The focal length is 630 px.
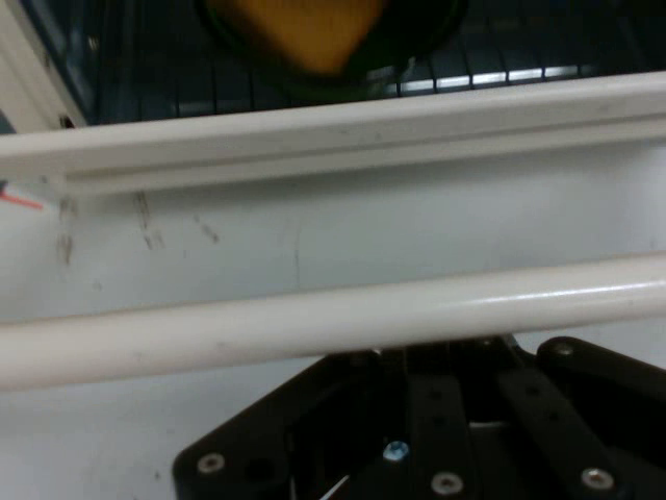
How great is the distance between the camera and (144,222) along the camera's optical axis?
0.421 meters

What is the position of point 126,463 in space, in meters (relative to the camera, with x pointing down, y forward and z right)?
(0.115, 0.342, -0.111)

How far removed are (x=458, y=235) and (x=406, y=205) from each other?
0.041 meters

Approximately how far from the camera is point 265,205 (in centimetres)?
42.7

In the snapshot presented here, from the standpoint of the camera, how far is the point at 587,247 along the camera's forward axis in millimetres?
404

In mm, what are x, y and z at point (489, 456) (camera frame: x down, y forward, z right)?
(36, 110, 27)

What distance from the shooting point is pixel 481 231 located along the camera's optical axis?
412mm

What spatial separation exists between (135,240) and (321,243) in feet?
0.399

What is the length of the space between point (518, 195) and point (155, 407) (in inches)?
10.54

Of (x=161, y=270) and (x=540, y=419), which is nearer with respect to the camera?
(x=540, y=419)

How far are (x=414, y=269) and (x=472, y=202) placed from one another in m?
0.067

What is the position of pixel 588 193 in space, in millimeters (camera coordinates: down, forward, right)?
(-38, 427, 171)

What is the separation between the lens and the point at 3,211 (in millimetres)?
428

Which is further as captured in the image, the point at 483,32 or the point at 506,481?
the point at 483,32

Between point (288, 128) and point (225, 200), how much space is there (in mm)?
142

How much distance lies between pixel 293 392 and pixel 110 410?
26.2 cm

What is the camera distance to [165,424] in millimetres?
352

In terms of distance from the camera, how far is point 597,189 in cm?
42.8

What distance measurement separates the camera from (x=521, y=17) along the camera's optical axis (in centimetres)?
42.6

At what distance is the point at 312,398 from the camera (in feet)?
0.419
